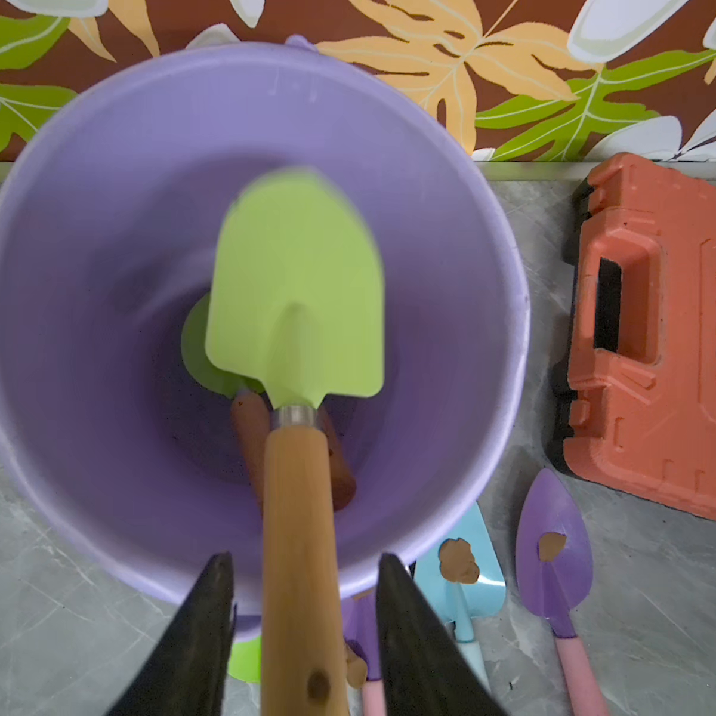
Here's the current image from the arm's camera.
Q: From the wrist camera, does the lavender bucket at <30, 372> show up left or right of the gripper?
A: Left.
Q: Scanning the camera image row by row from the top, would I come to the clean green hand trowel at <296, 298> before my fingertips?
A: Yes.
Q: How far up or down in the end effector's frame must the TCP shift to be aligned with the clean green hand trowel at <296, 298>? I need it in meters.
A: Up: 0.034 meters.
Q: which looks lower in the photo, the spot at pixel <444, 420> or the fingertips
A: The fingertips.
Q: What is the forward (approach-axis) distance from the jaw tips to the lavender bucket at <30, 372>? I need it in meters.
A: Approx. 0.064 meters.
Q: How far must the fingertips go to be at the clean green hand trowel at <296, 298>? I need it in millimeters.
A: Approx. 97 millimeters.
